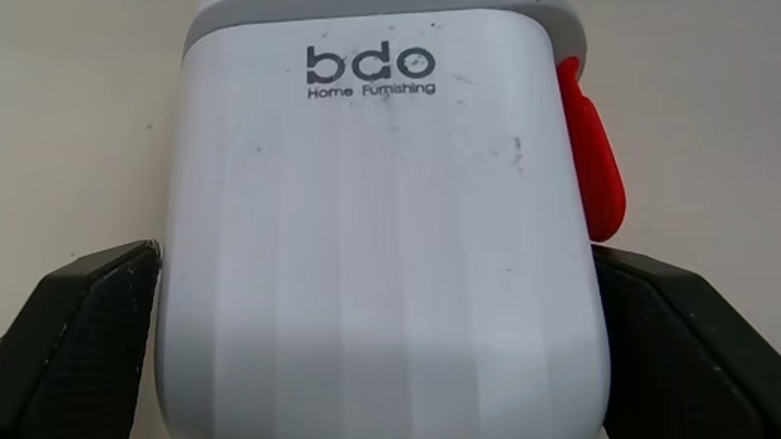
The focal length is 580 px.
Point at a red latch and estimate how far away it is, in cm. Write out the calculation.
Location: (591, 154)
Edge pixels: (575, 58), (612, 237)
Span in pixels = sqrt((612 - 575)^2 + (237 - 58)^2) = 183 px
Physical span ≈ 3.2 cm
Distance = focal length * physical span / span in pixels = 580 * 3.2 / 183 = 10.1 cm
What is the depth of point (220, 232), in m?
0.077
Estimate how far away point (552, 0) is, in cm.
9.3
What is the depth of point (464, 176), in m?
0.076
